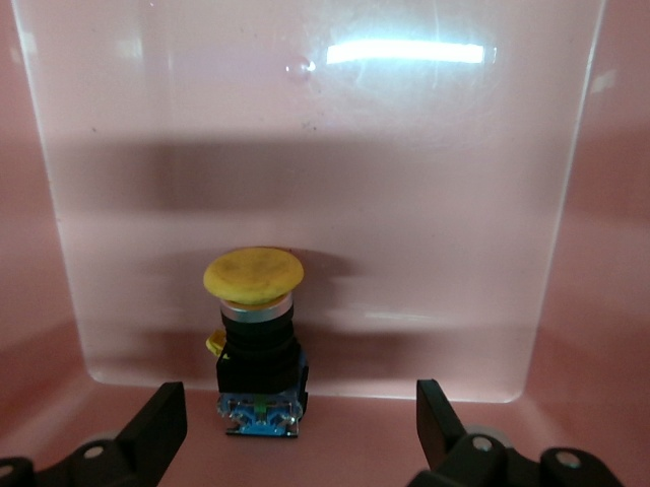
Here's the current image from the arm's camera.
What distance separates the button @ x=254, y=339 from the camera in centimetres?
about 16.0 cm
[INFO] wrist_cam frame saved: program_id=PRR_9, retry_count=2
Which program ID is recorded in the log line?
The recorded program ID is PRR_9.
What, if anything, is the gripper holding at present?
Nothing
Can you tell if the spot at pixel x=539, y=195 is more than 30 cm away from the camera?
nope
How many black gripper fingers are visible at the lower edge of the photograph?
Two
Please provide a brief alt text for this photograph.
Yellow push button in a pink bin
